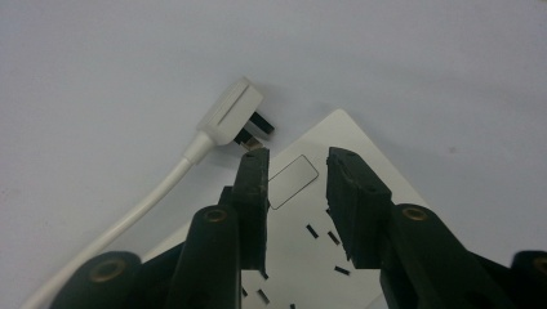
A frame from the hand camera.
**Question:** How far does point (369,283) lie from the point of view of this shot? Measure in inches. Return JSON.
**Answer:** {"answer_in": 5.2}

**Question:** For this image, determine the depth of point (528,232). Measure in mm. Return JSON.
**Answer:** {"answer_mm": 159}

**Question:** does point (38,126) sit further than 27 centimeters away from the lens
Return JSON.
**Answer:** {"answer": false}

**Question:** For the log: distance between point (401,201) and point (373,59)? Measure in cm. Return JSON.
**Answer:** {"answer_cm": 9.5}

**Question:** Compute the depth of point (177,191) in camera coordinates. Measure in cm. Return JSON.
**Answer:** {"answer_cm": 16.6}

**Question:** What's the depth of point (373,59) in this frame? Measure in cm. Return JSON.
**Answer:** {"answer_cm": 18.1}

